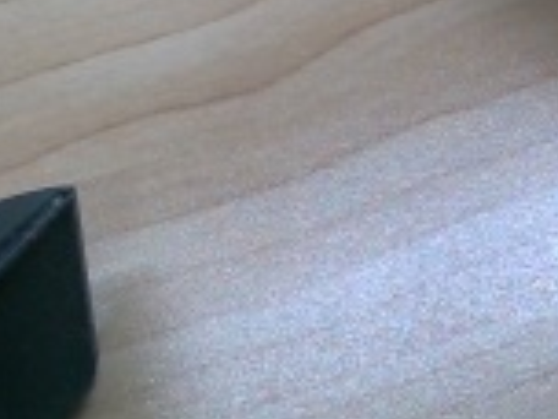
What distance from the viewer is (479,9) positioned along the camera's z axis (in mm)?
120

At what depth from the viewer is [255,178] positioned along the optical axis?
0.372 feet

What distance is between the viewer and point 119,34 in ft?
0.416

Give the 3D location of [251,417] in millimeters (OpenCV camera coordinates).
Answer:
(-3, 25, 100)

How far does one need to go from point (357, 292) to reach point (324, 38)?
1.60 inches

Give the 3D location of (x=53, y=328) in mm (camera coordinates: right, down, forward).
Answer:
(-22, 12, 83)

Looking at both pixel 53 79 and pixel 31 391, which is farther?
pixel 53 79

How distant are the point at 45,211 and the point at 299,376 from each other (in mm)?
37

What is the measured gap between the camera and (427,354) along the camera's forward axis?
10.0 centimetres

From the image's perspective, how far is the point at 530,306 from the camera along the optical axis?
100 mm

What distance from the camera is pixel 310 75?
11.9 cm

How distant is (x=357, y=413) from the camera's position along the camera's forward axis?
98mm

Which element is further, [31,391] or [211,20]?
[211,20]

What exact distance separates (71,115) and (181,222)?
2.5 cm

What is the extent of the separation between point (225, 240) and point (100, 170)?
2.1cm

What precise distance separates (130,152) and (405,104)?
0.131ft

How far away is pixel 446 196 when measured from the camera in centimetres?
10.8

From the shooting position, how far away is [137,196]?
0.377 ft

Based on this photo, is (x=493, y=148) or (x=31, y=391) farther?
(x=493, y=148)

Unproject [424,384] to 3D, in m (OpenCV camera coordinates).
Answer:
(0.018, 0.022, 0.098)
